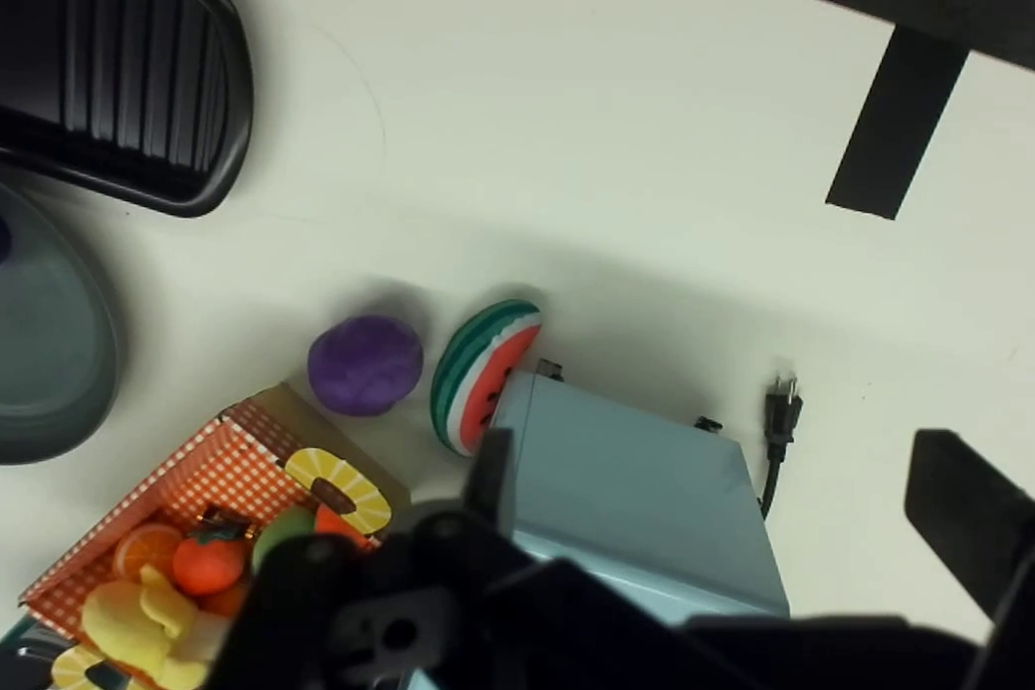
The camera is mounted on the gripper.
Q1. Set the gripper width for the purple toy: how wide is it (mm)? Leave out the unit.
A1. 80

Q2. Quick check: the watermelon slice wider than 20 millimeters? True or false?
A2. True

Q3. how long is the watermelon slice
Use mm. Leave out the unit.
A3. 119

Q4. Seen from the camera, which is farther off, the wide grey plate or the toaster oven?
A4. wide grey plate

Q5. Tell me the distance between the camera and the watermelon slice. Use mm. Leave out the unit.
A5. 514

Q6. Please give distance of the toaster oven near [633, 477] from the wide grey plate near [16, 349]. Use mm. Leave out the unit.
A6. 487

